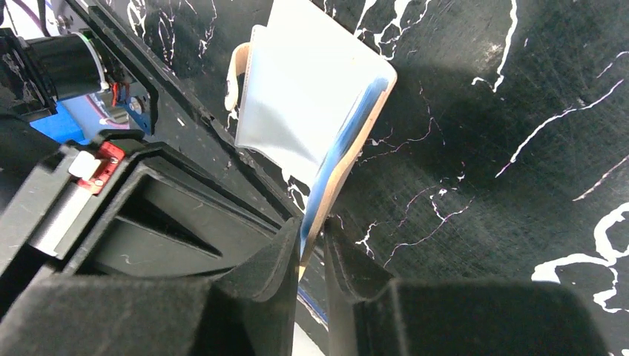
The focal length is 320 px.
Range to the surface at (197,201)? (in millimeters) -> 140 millimeters
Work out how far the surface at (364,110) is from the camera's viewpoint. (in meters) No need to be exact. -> 0.13 meters
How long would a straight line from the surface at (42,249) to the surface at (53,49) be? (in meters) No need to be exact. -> 0.30 meters
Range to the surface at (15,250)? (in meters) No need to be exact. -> 0.11 meters
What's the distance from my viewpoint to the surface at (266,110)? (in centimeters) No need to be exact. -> 21 centimeters
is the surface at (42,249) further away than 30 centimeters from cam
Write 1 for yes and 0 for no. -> 0
